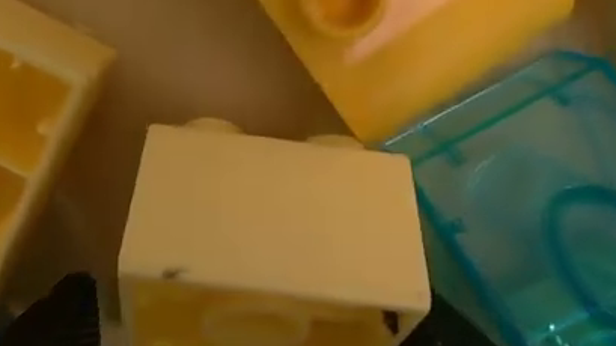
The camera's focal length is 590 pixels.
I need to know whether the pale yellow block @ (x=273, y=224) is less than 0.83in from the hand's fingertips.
No
